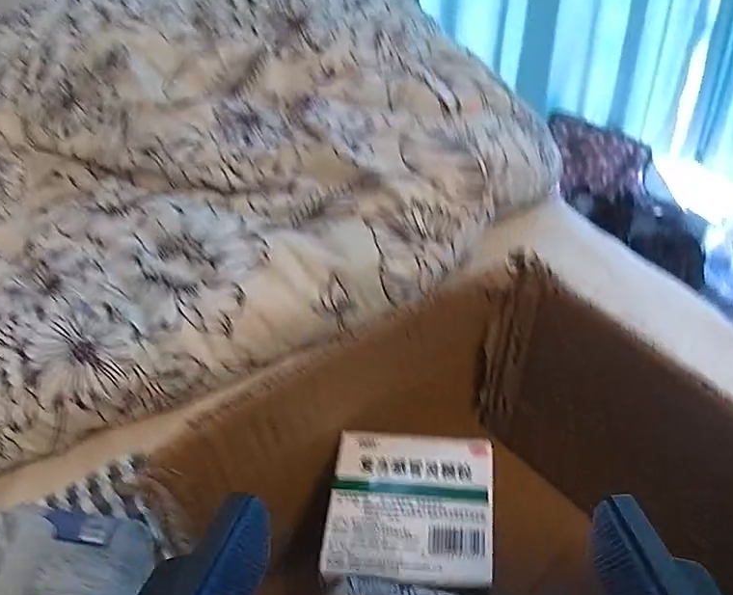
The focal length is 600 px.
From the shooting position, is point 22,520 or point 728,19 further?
point 728,19

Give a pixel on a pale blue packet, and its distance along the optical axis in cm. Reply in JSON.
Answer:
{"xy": [86, 549], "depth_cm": 28.2}

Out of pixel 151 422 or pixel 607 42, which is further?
pixel 607 42

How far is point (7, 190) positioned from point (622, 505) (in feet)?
2.062

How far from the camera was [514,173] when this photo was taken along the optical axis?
1.661ft

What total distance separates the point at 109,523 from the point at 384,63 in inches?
19.53

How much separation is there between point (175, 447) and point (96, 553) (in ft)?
0.413

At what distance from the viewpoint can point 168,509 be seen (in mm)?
200

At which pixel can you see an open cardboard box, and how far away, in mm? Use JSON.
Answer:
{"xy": [645, 394], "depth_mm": 270}

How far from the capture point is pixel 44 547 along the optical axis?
27.2cm

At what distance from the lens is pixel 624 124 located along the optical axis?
1.914m

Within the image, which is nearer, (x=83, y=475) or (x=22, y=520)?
(x=22, y=520)

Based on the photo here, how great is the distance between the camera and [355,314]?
17.73 inches

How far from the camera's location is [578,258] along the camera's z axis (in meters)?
0.557

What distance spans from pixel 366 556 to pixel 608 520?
162 millimetres

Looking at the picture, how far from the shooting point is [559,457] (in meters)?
0.342

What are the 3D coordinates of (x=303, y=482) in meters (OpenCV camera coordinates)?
(-0.033, 0.092, 0.287)

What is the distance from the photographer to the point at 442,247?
46.7 centimetres

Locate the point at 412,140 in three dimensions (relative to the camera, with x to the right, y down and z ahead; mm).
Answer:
(37, -135, 498)

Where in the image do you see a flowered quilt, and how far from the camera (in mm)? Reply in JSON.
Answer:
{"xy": [67, 221], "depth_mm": 477}
